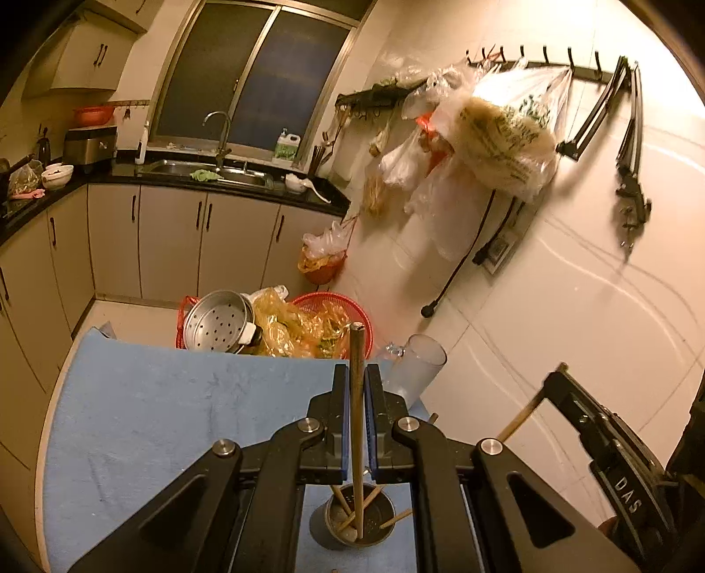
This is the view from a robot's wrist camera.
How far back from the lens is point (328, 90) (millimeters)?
1342 millimeters.
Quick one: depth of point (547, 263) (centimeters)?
42.1 centimeters.
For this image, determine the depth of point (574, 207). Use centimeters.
35.9 centimeters.
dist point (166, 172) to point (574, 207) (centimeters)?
157.3 centimeters.
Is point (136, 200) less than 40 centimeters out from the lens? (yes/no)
No.
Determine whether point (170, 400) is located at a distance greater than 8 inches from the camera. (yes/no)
Yes.
